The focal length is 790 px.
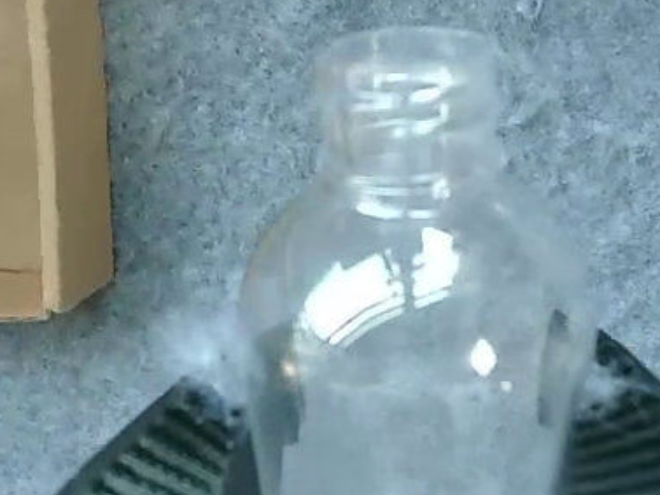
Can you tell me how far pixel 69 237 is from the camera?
9.04 inches

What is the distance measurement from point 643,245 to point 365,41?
104 millimetres

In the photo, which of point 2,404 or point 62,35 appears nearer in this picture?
point 62,35

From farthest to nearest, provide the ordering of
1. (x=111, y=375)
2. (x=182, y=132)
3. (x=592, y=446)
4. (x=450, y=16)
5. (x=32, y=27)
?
(x=111, y=375)
(x=182, y=132)
(x=450, y=16)
(x=32, y=27)
(x=592, y=446)

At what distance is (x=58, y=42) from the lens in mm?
218

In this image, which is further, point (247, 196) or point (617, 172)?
point (247, 196)

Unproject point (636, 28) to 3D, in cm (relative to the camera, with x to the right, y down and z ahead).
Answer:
(8.8, -6.3, 22.3)

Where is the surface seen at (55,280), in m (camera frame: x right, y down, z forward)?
(-0.077, 0.009, 0.225)

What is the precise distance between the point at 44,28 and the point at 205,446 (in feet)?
0.481

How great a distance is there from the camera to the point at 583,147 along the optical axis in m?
0.232

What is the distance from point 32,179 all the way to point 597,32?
7.23 inches

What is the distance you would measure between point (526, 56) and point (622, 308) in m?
0.083

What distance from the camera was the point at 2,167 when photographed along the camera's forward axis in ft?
0.866

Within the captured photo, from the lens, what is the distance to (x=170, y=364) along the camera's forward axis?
0.890 feet

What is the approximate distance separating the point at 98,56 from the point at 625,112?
0.526 ft

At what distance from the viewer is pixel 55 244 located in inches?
8.76

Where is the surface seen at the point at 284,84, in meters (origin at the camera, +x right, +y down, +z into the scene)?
(-0.014, -0.050, 0.244)

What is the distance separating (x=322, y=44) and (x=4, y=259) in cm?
13.0

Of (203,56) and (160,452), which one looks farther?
(203,56)

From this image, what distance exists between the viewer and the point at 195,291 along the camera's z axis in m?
0.264

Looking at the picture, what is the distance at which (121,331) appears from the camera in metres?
0.272

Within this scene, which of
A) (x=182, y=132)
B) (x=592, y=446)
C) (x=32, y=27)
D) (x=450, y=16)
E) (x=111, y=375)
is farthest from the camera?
(x=111, y=375)

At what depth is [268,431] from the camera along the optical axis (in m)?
0.121
